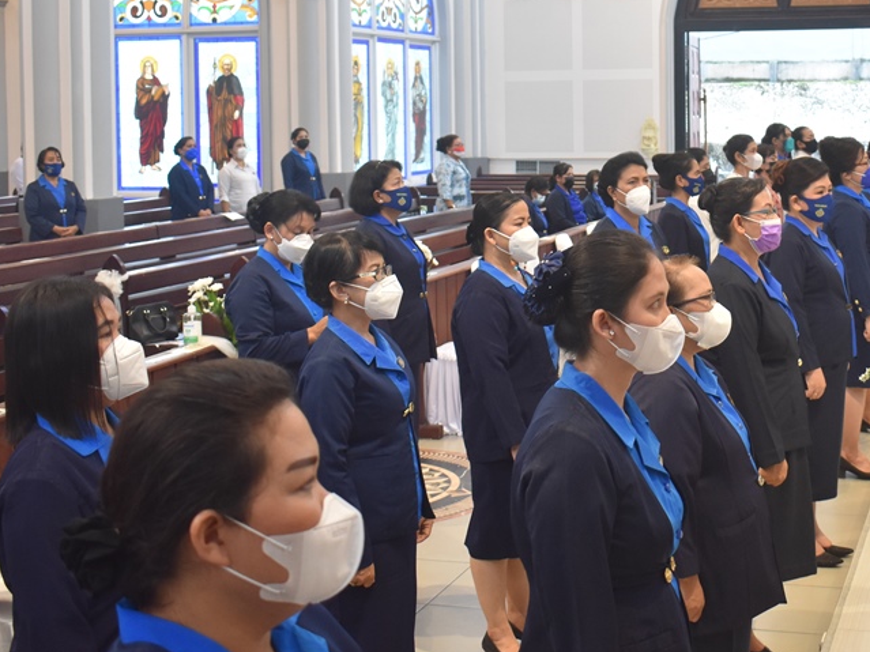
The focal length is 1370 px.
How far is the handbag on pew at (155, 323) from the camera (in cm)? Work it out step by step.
Endpoints: (124, 323), (179, 323)
Real size ≈ 26.8 cm
Size in pixels = 179 - 124 = 55 px
Distance from the camera = focal length × real size / size in pixels = 1370 × 26.8 / 55 = 667.6 cm
